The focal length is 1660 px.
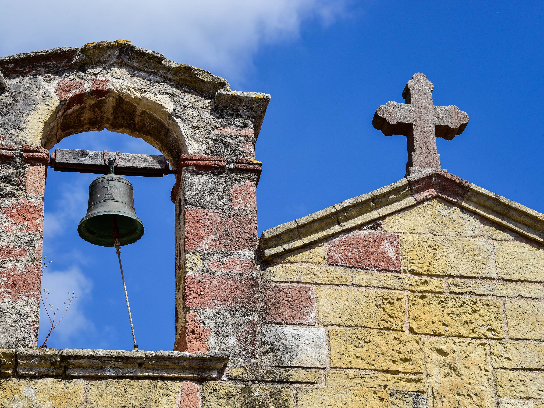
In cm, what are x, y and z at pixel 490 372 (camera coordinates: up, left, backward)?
(-89, -116, -881)

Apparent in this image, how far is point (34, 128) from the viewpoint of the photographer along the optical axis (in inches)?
365

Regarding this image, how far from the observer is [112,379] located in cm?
796

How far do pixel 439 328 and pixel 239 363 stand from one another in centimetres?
122

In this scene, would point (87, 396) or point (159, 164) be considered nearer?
point (87, 396)

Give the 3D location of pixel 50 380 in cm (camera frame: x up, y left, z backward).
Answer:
(-83, 105, -787)

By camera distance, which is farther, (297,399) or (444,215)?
(444,215)

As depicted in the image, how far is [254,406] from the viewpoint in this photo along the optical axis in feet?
26.7

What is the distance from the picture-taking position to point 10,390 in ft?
25.4

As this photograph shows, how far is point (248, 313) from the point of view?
343 inches

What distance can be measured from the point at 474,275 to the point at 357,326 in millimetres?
908

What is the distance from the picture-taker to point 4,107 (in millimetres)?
9339

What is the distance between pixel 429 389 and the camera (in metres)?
8.64

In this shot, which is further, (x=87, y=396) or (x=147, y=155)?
(x=147, y=155)

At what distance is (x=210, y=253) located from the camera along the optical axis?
8.97 m

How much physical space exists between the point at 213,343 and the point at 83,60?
2.24 meters

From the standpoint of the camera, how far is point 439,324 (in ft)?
29.6

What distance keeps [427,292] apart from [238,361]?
51.7 inches

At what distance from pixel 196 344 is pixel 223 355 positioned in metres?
0.22

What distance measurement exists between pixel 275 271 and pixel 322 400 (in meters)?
1.00

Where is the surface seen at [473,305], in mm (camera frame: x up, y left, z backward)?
(-558, -1111, -9188)
